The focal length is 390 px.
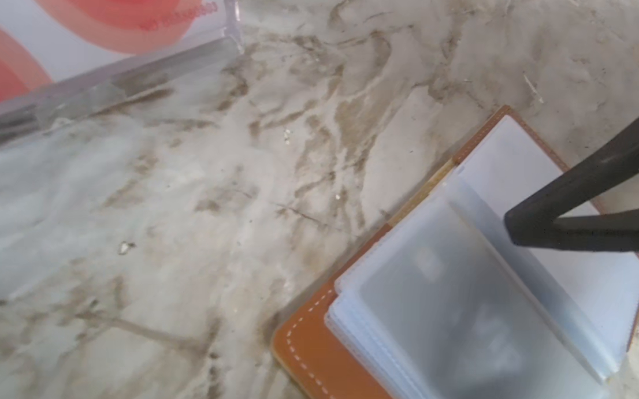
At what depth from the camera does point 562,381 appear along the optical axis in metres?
0.124

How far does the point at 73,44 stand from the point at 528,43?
218mm

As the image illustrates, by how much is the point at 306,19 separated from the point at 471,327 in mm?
134

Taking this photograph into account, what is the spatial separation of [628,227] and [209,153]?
0.458 feet

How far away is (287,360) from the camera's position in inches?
4.22

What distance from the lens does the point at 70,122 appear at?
12.8cm

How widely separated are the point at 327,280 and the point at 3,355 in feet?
0.269

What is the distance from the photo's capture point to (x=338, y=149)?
5.98 inches

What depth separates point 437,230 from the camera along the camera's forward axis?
13.7cm

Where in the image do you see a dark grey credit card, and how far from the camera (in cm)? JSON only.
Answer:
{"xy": [459, 328], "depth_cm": 12.3}

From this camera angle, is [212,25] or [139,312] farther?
[212,25]

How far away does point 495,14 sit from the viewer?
0.227m

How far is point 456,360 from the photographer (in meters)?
0.118

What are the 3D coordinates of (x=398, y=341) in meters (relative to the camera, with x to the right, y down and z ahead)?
(0.025, 0.042, 0.117)

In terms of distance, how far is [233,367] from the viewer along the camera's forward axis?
10.7 centimetres

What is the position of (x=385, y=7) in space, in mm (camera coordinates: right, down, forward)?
(33, -84, 198)

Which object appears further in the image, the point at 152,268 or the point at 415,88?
the point at 415,88

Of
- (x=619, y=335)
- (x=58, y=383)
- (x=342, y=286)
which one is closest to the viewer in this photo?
(x=58, y=383)
